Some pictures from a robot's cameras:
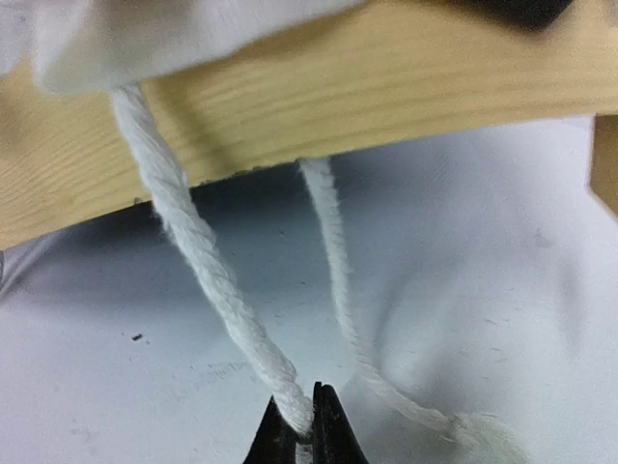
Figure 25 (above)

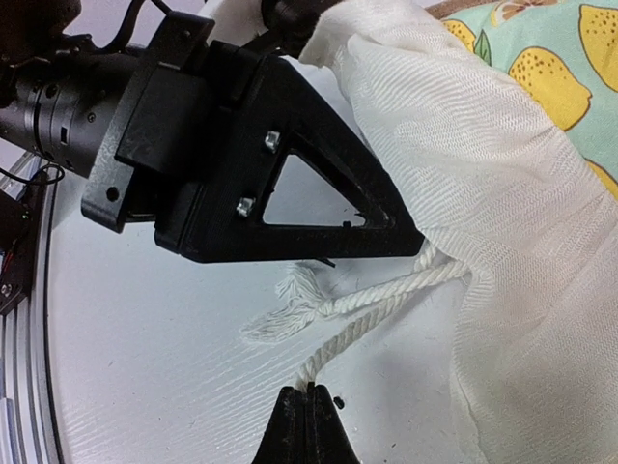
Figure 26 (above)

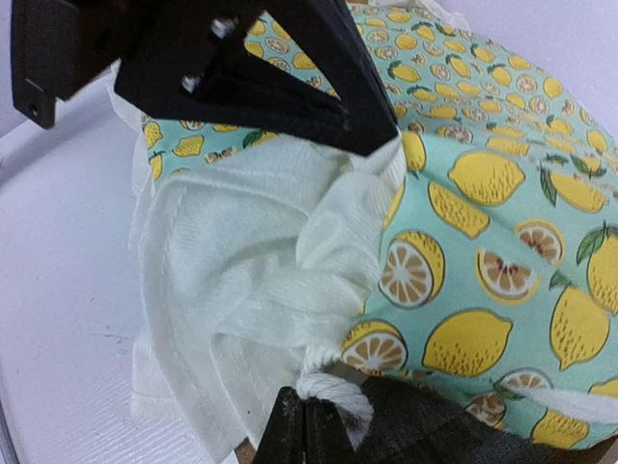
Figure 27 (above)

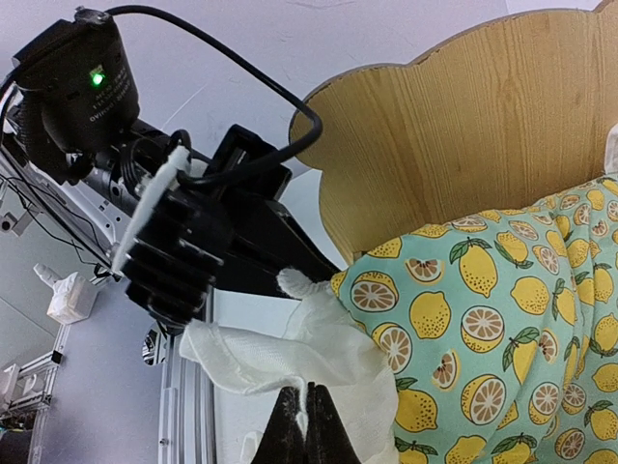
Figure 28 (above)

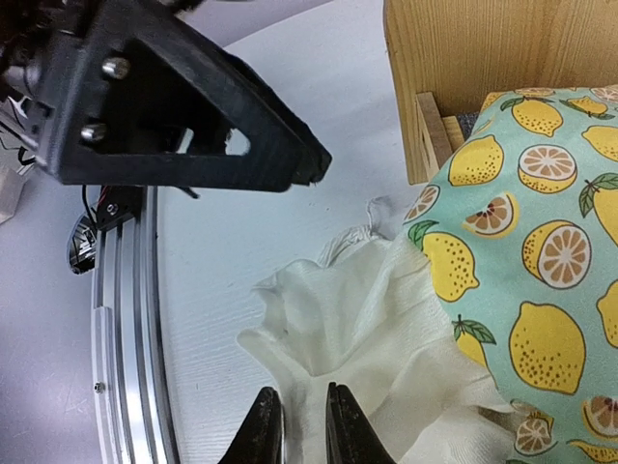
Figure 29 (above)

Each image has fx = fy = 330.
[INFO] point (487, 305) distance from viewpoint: 7 centimetres
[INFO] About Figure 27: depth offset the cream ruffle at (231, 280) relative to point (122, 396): -10 centimetres
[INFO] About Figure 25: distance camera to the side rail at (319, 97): 5 centimetres
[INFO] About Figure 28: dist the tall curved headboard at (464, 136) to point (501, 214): 8 centimetres
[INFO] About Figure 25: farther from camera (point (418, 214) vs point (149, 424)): point (418, 214)
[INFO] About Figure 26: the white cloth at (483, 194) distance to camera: 7 centimetres
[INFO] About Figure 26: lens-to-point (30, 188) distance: 34 centimetres
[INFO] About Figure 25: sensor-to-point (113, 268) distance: 25 centimetres
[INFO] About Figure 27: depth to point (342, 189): 9 centimetres
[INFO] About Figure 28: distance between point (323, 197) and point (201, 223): 18 centimetres
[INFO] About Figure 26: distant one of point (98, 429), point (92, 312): point (92, 312)
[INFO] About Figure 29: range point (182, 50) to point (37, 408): 46 centimetres
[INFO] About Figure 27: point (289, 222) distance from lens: 10 centimetres
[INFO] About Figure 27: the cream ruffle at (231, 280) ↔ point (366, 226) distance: 4 centimetres
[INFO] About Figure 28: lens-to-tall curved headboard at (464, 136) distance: 22 centimetres
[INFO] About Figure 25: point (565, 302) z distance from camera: 15 centimetres
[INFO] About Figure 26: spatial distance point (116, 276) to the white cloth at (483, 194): 25 centimetres
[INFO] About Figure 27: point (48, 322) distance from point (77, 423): 9 centimetres
